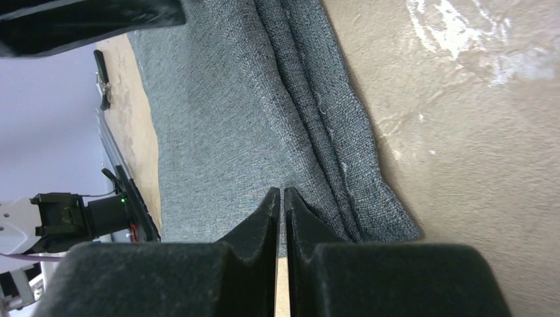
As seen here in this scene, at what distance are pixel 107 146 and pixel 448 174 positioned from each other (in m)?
0.716

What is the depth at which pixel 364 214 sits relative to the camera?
115mm

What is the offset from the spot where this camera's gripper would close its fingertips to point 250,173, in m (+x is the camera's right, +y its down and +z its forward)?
(-0.019, -0.009, 0.022)

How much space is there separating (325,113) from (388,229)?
0.177ft

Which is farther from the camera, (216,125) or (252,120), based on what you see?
(216,125)

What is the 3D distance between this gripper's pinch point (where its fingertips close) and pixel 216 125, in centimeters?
7.6

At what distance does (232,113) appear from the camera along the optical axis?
0.176 meters

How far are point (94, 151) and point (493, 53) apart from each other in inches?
32.66

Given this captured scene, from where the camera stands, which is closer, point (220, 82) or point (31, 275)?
point (220, 82)

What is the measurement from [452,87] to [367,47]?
0.114 feet

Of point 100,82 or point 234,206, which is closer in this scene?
point 234,206

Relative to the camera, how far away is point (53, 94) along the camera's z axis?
0.585m

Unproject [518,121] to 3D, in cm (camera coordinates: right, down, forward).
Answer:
(6.2, -1.1, 7.6)

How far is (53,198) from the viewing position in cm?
43.0

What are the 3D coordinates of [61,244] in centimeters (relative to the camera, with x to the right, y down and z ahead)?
(-33.3, 12.1, 42.2)

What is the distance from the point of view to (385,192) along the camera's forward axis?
10.7cm

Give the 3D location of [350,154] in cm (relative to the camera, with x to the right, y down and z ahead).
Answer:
(2.6, -0.3, 11.7)

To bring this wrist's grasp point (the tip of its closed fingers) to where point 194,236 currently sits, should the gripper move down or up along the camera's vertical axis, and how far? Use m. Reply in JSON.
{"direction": "down", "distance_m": 0.050}

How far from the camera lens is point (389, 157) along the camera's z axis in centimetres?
10.7

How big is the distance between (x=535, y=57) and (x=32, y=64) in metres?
0.730

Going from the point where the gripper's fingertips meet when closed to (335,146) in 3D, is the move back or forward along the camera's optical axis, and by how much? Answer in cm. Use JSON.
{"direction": "back", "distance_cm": 2.7}

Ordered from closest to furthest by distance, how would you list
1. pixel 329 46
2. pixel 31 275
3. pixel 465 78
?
1. pixel 465 78
2. pixel 329 46
3. pixel 31 275

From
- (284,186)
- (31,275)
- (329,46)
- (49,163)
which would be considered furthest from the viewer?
(31,275)

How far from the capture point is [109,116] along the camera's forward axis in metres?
0.577

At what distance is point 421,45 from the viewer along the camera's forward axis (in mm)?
91

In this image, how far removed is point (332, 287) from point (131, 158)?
52.1 centimetres

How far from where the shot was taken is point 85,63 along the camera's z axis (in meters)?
0.582
